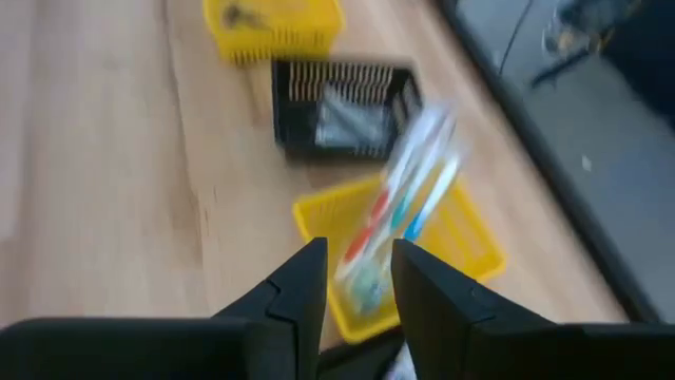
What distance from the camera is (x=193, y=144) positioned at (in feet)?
1.13

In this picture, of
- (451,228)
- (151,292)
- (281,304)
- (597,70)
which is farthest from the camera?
(597,70)

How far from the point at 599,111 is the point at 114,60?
81.40 inches

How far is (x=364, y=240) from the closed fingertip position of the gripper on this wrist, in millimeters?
176

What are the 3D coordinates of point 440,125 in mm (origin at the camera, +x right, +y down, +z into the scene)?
(89, -57, 288)

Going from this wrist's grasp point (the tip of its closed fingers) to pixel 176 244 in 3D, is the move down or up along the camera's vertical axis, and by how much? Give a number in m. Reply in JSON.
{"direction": "down", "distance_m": 0.026}

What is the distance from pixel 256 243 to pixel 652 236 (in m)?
1.75

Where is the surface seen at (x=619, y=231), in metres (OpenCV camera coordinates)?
(1.149, 0.157, 1.368)

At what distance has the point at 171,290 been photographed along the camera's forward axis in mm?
280

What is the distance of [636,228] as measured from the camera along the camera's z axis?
1392mm

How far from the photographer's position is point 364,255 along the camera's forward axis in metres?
0.28

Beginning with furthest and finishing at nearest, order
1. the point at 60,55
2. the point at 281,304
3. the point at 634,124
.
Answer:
the point at 634,124, the point at 60,55, the point at 281,304

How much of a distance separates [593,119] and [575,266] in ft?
5.56

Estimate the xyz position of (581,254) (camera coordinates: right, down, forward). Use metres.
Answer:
(0.271, 0.068, 0.373)

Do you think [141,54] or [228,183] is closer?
[228,183]

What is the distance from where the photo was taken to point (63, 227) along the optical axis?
285mm

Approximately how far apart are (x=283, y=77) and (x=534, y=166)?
1.042ft

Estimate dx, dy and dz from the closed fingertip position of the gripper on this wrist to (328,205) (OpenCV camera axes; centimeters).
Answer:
(-1.6, -0.7, 19.7)

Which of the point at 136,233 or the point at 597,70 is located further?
the point at 597,70

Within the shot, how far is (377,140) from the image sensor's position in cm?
37.8

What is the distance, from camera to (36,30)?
1.218 ft

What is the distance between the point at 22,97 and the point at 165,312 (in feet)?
0.85

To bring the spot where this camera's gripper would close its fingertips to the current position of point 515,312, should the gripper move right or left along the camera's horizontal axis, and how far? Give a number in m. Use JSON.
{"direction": "right", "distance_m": 0.022}

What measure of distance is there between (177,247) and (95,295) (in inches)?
2.69

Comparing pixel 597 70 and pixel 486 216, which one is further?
pixel 597 70

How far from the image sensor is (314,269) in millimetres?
81

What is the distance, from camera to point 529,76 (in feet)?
5.56
